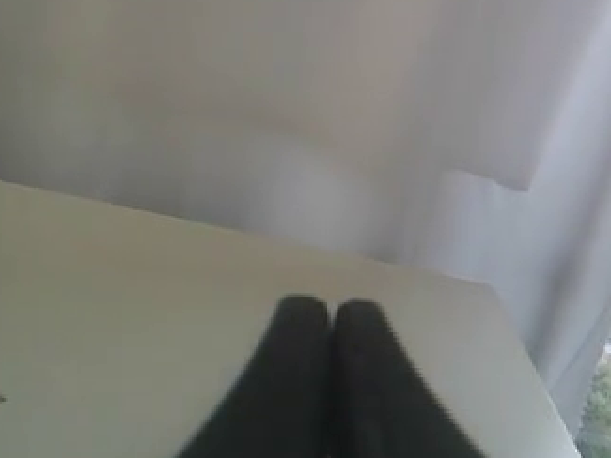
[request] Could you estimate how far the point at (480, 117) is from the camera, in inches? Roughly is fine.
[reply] Its depth is about 27 in.
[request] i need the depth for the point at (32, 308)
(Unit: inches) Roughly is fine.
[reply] I'd estimate 22 in.
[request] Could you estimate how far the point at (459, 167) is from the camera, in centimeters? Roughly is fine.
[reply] 71 cm, roughly.
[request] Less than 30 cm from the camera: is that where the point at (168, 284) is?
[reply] no
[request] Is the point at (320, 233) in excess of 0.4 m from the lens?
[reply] yes
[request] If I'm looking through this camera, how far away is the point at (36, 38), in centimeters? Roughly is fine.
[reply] Estimated at 67 cm.
